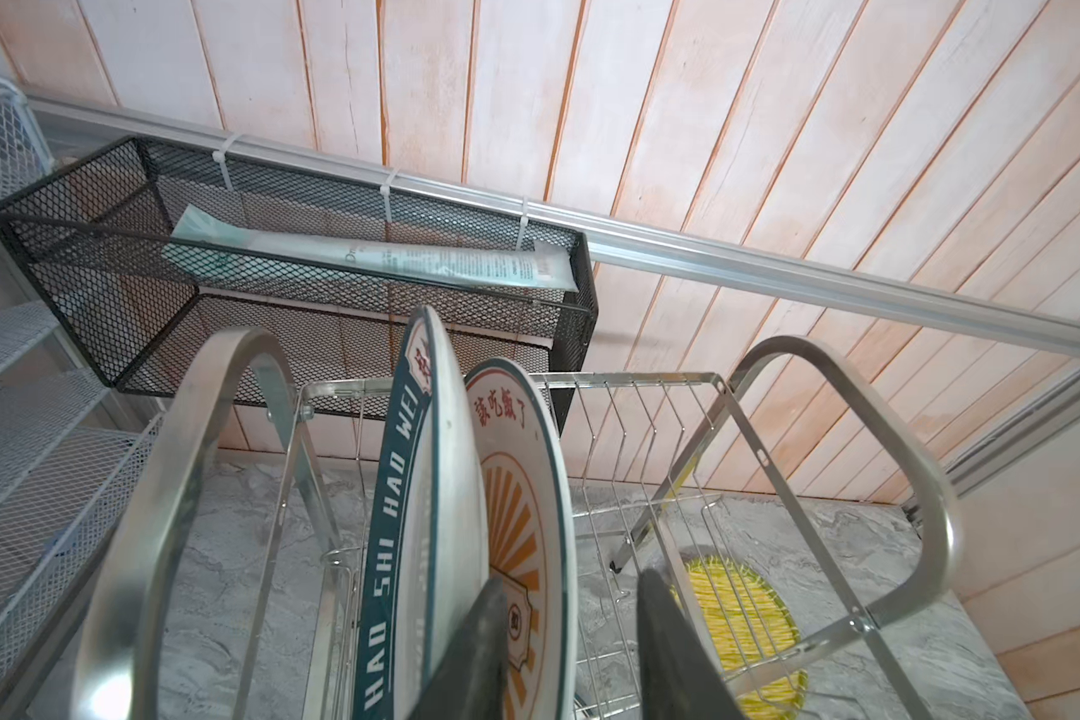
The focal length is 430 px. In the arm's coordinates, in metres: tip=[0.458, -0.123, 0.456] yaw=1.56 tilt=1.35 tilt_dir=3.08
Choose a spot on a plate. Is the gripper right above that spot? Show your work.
Plate: pixel (539, 650)
Spot straight below the gripper: (569, 596)
Offset right in the picture ≈ -0.004 m
Offset up in the picture ≈ -0.006 m
Picture right, in the arm's axes = (cos(yaw), sin(yaw)) = (cos(1.56), sin(1.56)) = (0.011, 1.000)
Picture up, in the arm's axes = (-sin(yaw), cos(yaw)) = (-1.000, 0.011)
Move = offset right · picture right + offset up · picture up = -0.004 · (0.011, 1.000) + (-0.006) · (-1.000, 0.011) = (0.006, -0.004) m
Target = tip + move = (0.458, -0.123) + (0.006, -0.004) = (0.464, -0.127) m
Length of the move = √(0.006² + (-0.004)²) = 0.007 m
Lined up (within 0.02 m)? 0.007 < 0.02, so yes
